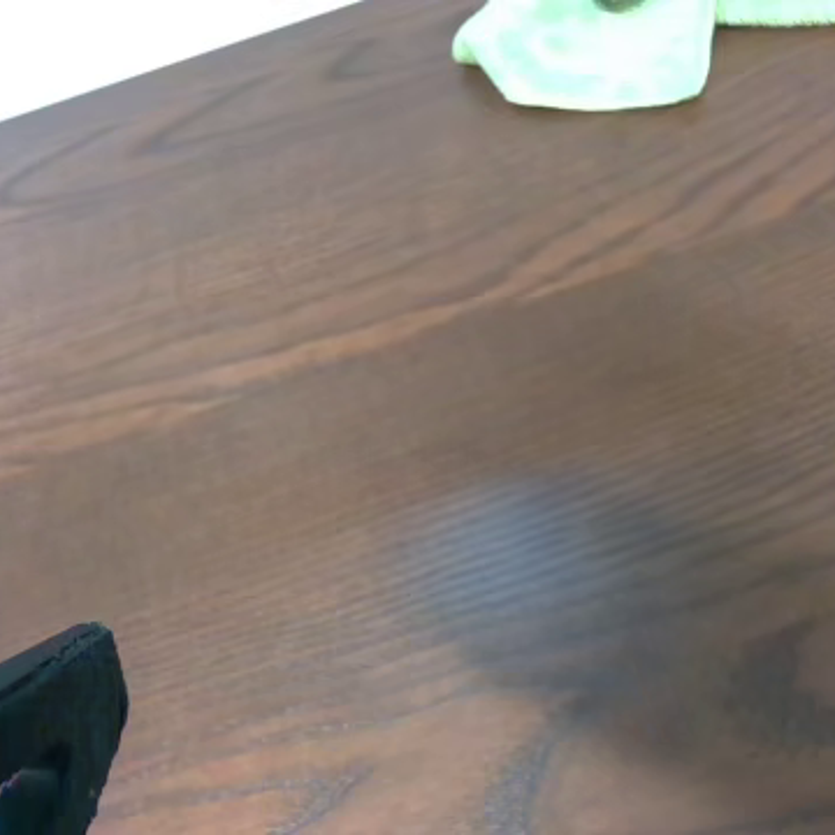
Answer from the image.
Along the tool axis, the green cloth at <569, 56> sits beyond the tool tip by 16 in.
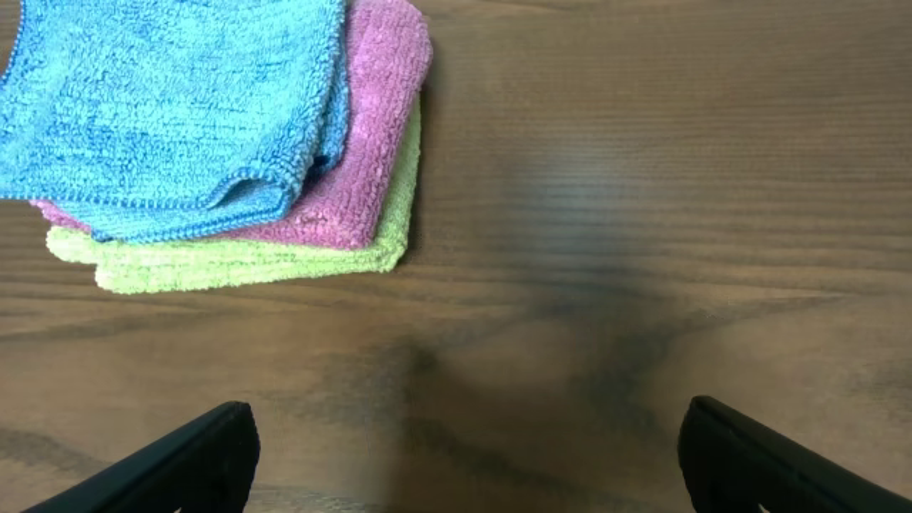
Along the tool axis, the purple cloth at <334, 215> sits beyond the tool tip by 3 in.
